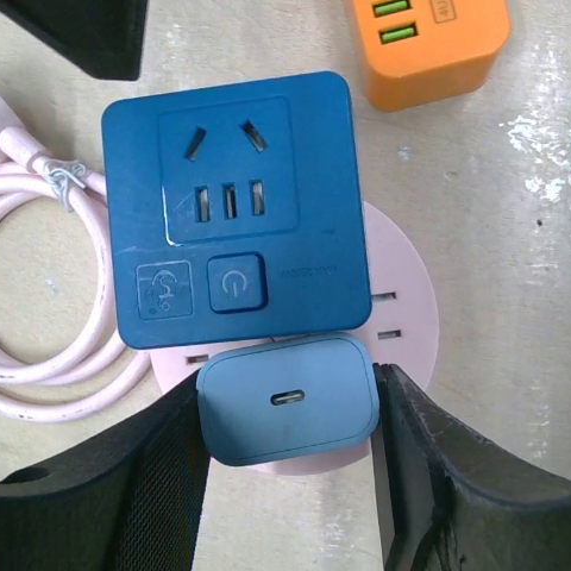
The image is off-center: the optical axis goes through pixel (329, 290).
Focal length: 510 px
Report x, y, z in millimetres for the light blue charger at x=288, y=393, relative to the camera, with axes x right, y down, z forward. (-10, 24, 121)
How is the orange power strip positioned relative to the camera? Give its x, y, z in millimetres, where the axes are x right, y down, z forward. (34, -83, 169)
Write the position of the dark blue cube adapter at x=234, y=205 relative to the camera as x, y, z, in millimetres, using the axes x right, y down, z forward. (-21, -19, 114)
